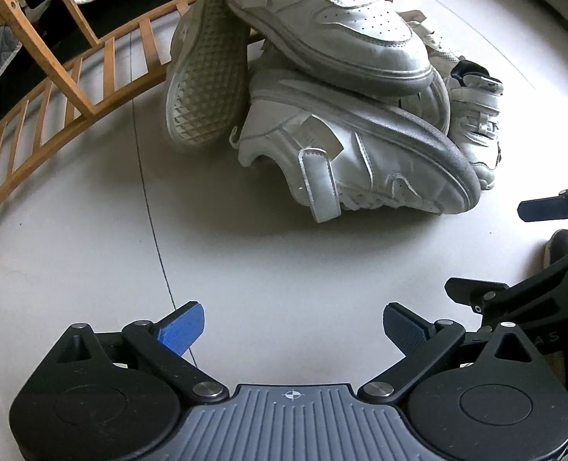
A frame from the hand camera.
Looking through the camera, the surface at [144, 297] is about 268 mm away.
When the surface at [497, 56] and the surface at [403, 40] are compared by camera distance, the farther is the surface at [497, 56].
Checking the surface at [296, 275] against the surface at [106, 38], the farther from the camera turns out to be the surface at [106, 38].
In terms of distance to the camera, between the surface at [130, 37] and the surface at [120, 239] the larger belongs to the surface at [130, 37].
